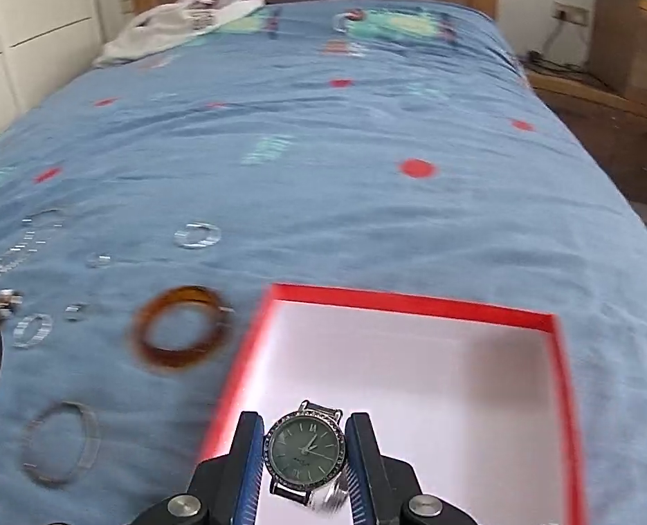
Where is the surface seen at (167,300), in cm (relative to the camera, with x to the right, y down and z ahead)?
(-13.1, 3.0, 34.0)

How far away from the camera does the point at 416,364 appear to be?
28.9 centimetres

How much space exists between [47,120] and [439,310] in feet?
3.339

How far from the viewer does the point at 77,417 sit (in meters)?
0.259

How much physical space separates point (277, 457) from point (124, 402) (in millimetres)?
210

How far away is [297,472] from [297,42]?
1.266 metres

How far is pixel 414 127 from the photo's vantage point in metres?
0.629

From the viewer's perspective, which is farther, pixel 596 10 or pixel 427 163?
pixel 596 10

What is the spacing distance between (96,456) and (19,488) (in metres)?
0.072

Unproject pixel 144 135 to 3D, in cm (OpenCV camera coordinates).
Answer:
(-29.1, -21.7, 64.1)

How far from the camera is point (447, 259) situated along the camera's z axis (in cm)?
37.4

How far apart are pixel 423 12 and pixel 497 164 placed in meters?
0.984

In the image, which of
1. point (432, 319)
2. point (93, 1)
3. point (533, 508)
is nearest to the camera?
point (533, 508)

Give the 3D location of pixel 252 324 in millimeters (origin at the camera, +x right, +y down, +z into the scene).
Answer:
(-54, 47, 321)

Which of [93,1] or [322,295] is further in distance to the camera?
[93,1]

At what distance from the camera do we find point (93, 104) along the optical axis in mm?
869

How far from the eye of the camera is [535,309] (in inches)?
12.59

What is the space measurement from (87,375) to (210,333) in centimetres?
10.5

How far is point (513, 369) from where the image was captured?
0.276m

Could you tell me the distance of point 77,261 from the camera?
39.5 centimetres

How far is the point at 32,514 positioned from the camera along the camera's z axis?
200 mm

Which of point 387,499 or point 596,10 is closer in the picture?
point 387,499

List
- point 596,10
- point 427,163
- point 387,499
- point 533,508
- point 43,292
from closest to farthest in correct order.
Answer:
point 387,499 < point 533,508 < point 43,292 < point 427,163 < point 596,10
